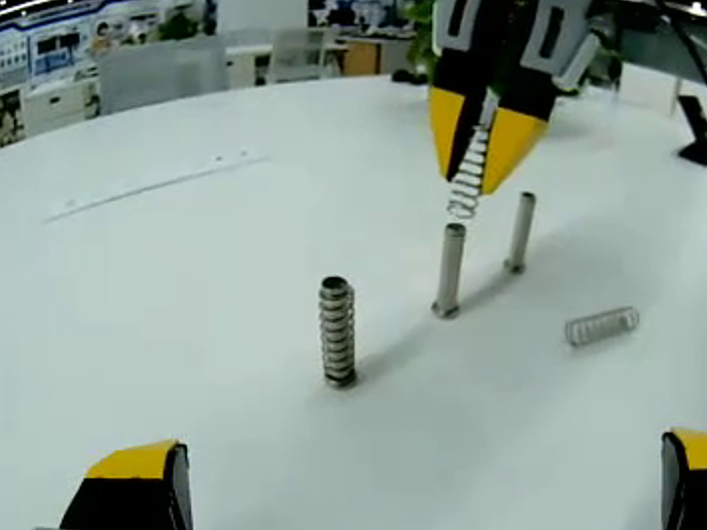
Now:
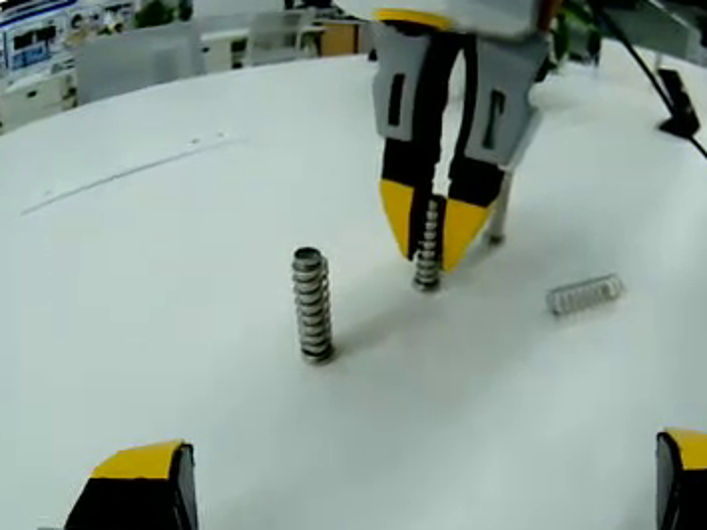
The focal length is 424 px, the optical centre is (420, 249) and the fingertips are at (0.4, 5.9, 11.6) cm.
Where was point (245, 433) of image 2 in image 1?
[260, 452]
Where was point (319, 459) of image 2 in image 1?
[334, 480]
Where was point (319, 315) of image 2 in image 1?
[343, 342]
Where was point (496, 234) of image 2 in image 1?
[517, 263]
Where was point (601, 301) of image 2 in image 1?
[619, 332]
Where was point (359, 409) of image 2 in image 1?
[375, 433]
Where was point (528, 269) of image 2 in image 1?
[547, 299]
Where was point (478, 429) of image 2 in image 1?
[493, 455]
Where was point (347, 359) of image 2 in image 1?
[368, 385]
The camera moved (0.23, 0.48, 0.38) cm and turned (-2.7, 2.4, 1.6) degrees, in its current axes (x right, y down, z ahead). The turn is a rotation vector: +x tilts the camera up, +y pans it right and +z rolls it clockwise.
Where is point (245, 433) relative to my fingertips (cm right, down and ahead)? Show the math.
Match in image 1: (260, 452)
Lens distortion: too large to triangulate
Depth by eye ≈ 15.9 cm
Right of the camera ≈ -7.5 cm
Down from the camera ≈ 7.9 cm
From the fingertips = (right, down, depth) − fingertips = (-7.5, 7.9, 15.9) − (0.4, 5.9, 11.6) = (-7.9, 2.0, 4.3) cm
Would closing now pinch that exact spot? no
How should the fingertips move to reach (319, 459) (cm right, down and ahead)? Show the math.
Match in image 1: (334, 480)
Lens distortion: too large to triangulate
Depth by eye ≈ 15.3 cm
Right of the camera ≈ -4.1 cm
Down from the camera ≈ 8.5 cm
From the fingertips = (right, down, depth) − fingertips = (-4.1, 8.5, 15.3) − (0.4, 5.9, 11.6) = (-4.5, 2.6, 3.7) cm
Would closing now pinch that exact spot? no
